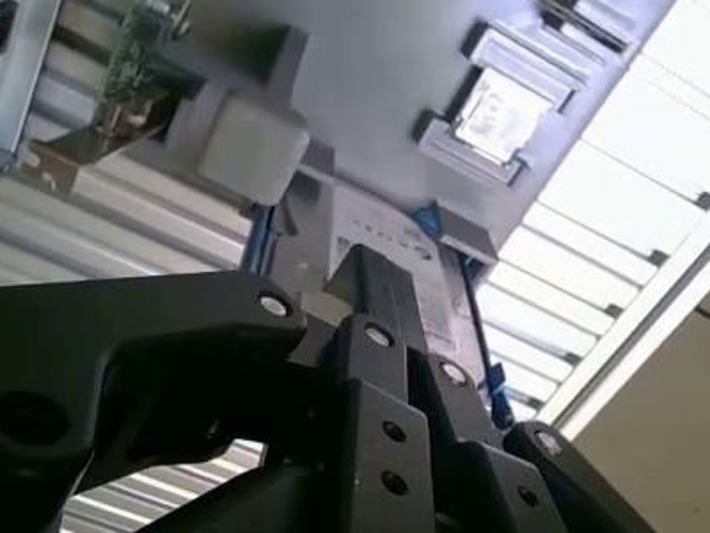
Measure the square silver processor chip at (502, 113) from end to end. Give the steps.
True size: about 3.6 cm
Endpoints: (481, 152), (520, 84)
Size in the image = sqrt((520 - 481)^2 + (152 - 84)^2) = 78 px
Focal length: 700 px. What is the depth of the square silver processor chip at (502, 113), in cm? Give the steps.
Depth = focal length * true size / size in the image = 700 * 3.6 / 78 = 32.3 cm
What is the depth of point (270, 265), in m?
0.261
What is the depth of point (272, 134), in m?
0.212
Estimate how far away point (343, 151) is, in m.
0.354
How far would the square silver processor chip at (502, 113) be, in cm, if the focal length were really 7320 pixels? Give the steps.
Depth = focal length * true size / size in the image = 7320 * 3.6 / 78 = 337.8 cm
